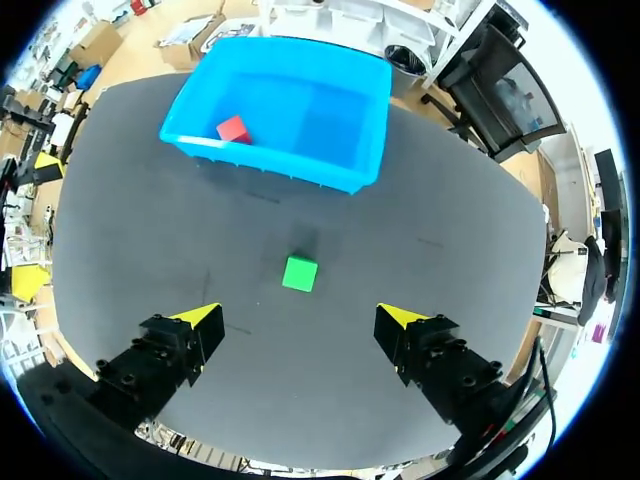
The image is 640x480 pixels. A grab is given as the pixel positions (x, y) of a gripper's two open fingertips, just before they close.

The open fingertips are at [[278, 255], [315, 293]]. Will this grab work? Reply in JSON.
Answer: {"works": true}

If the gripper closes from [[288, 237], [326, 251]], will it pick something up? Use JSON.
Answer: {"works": false, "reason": "misses"}

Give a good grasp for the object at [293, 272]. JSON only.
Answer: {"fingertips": [[277, 266], [323, 276]]}

